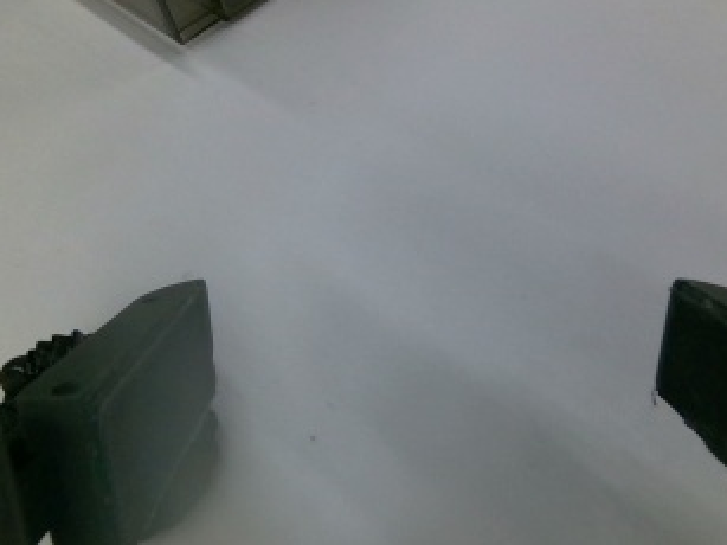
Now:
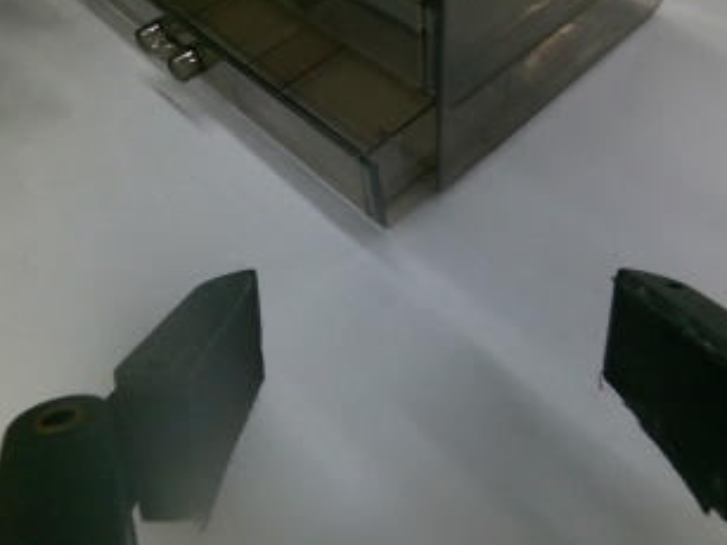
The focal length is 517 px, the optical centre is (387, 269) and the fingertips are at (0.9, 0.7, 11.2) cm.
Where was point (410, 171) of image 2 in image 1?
[205, 6]
